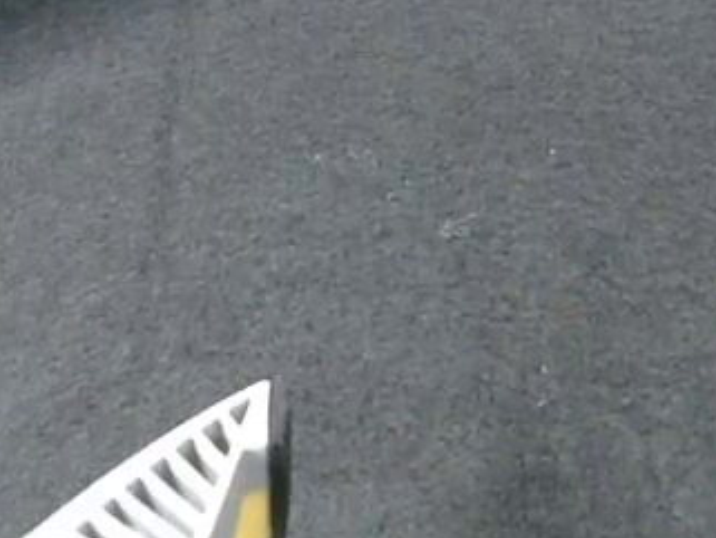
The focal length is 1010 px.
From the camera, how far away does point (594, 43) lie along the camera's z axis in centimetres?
22.4

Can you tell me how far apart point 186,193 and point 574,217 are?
3.64 inches

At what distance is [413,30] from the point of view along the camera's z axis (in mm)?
250

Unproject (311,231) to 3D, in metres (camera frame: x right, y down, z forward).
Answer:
(-0.010, -0.008, 0.214)

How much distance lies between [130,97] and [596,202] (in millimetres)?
136

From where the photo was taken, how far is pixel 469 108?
224 millimetres

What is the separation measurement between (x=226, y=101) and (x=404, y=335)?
0.097 metres

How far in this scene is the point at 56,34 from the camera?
0.307 meters

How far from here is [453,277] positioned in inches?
7.59

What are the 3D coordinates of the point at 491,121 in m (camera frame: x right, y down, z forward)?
(0.029, -0.032, 0.218)

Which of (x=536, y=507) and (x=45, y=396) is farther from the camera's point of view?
(x=45, y=396)

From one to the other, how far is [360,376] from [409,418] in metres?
0.014

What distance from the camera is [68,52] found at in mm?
297

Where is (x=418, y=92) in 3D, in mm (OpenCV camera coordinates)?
(14, -41, 233)

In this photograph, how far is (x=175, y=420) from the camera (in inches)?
7.54

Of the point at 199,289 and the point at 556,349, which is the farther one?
the point at 199,289

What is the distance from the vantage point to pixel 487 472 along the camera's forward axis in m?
0.164

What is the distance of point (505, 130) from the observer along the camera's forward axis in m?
0.215

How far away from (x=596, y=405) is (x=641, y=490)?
16 mm

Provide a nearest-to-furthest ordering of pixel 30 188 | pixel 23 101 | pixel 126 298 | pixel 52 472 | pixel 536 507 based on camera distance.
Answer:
pixel 536 507 → pixel 52 472 → pixel 126 298 → pixel 30 188 → pixel 23 101

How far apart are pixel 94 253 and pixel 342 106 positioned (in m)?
0.067

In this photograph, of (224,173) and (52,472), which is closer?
(52,472)

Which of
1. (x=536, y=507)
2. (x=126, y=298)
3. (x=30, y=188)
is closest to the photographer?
(x=536, y=507)
